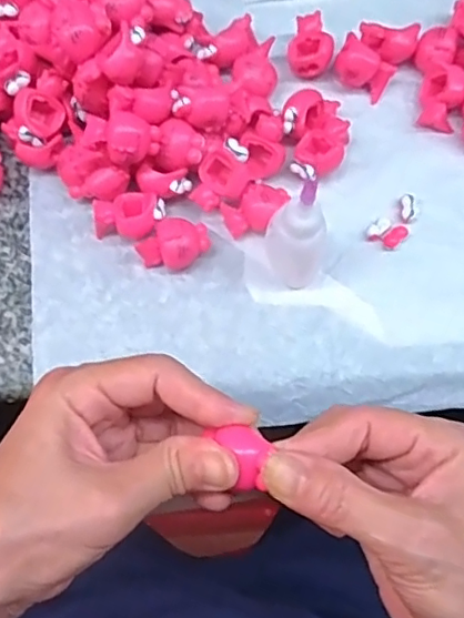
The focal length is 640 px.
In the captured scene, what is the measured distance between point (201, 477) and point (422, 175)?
21.4 cm

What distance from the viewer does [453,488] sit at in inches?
9.11

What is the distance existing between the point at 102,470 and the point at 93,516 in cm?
1.7

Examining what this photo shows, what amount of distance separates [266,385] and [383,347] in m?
0.06

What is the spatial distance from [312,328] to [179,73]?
14.9cm

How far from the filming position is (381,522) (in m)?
0.22

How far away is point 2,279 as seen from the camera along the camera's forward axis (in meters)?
0.34

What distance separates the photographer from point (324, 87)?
36.8 cm

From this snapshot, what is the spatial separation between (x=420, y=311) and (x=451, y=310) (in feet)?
0.05

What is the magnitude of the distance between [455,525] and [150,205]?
206 millimetres

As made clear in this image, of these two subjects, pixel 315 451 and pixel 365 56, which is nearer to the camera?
pixel 315 451

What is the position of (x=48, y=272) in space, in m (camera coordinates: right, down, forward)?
(-0.098, -0.019, 0.336)

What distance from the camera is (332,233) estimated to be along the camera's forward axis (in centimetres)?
34.3

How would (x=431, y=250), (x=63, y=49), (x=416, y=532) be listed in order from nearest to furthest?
(x=416, y=532) < (x=63, y=49) < (x=431, y=250)

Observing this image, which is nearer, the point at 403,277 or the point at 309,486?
the point at 309,486

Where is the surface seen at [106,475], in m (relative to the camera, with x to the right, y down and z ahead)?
(-0.044, 0.058, 0.216)

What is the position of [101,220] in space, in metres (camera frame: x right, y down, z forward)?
(-0.067, -0.046, 0.327)

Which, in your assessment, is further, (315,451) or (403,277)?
(403,277)

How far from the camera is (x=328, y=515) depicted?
0.724 feet

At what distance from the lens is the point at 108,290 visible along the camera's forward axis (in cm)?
33.4

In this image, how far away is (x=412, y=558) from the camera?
0.696 ft

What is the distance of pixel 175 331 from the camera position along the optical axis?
325 millimetres

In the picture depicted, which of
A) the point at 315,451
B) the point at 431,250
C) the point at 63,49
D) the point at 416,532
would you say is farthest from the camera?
the point at 431,250
